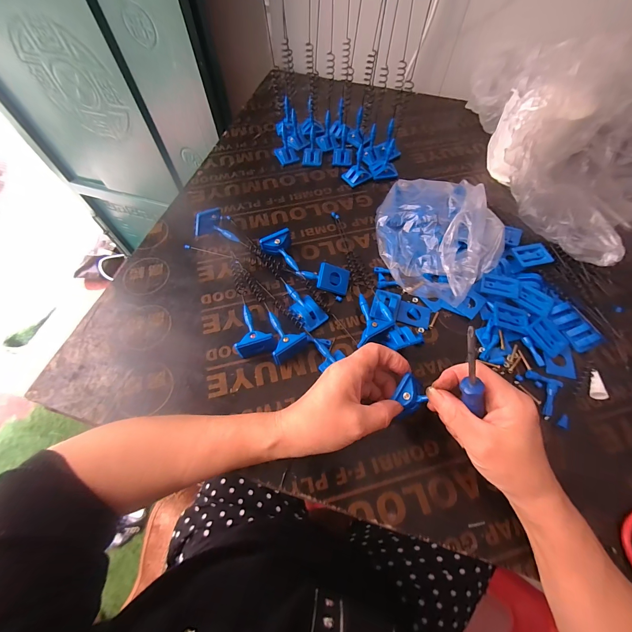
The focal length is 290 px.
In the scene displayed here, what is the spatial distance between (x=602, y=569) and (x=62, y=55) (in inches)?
47.10

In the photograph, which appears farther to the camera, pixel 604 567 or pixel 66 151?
pixel 66 151

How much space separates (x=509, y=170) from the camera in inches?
18.34

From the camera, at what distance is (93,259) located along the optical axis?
137.0cm

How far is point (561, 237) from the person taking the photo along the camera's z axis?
0.389 metres

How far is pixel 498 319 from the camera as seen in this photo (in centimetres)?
36.2

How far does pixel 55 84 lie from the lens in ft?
2.401

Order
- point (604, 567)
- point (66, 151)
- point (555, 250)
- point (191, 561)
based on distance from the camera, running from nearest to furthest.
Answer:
1. point (604, 567)
2. point (191, 561)
3. point (555, 250)
4. point (66, 151)

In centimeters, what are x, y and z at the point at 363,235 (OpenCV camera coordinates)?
(7.4, -12.3, 44.5)

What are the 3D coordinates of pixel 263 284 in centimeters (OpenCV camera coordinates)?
(-7.4, -4.4, 40.7)

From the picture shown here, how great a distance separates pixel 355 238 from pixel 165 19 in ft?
1.850

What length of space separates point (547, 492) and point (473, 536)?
0.091m

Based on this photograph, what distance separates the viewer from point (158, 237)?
1.446ft

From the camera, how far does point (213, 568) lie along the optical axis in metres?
0.264

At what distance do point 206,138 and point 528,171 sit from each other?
69.3cm

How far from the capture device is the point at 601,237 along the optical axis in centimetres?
36.3

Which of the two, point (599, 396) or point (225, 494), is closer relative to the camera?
point (599, 396)

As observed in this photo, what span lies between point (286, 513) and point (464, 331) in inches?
15.72

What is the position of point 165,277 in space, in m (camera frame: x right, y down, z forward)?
(-0.213, -0.055, 0.411)

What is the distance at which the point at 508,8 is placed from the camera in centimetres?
55.3

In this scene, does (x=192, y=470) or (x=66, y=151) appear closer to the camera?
(x=192, y=470)

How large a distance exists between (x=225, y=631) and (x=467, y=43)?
943 millimetres

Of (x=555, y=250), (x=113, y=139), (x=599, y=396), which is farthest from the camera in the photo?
(x=113, y=139)
